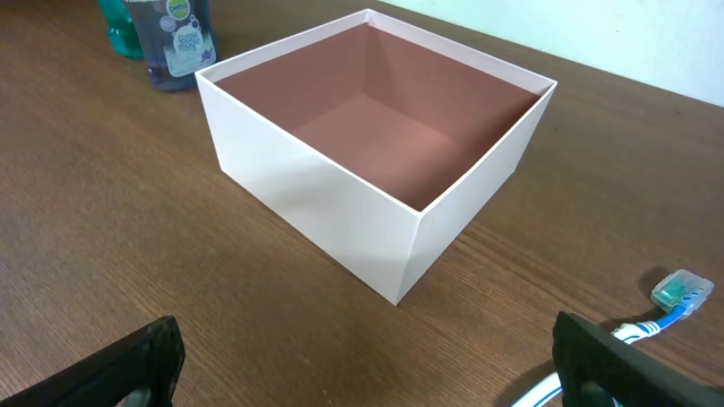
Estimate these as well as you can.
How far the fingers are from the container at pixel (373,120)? 12.5 in from the fingertips.
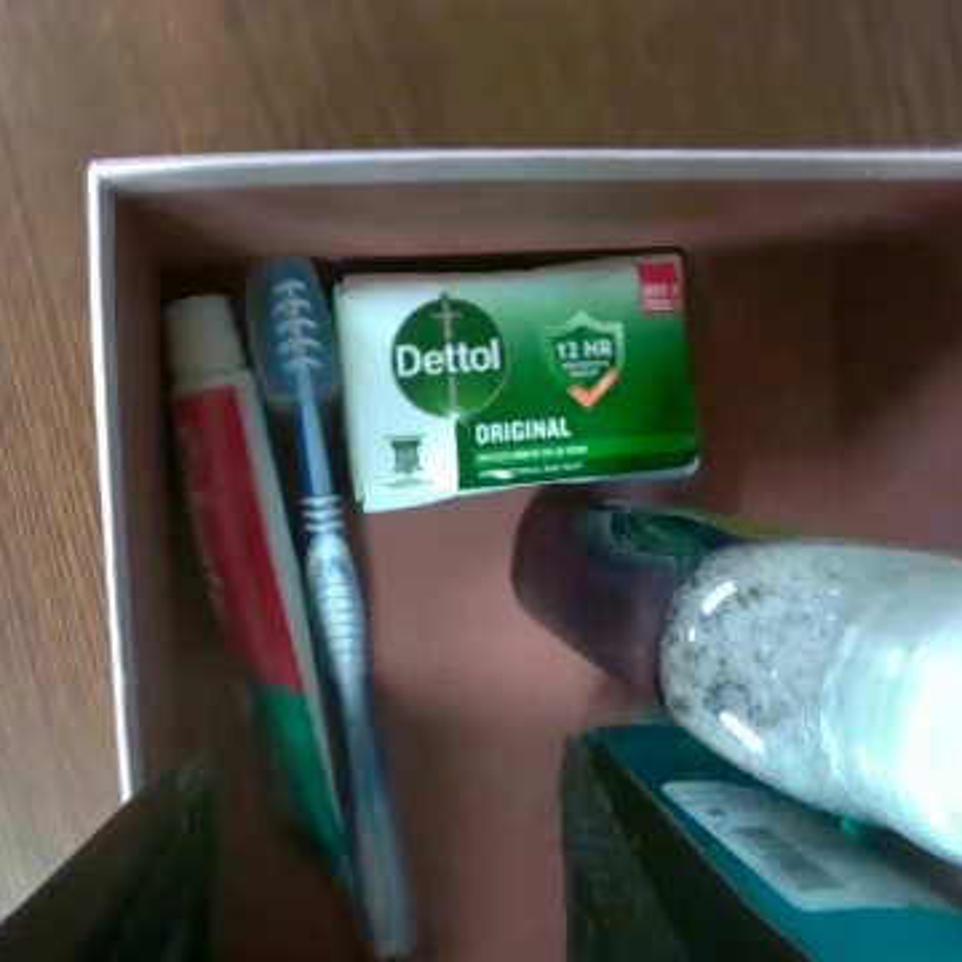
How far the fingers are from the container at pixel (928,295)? 7.3 in from the fingertips.
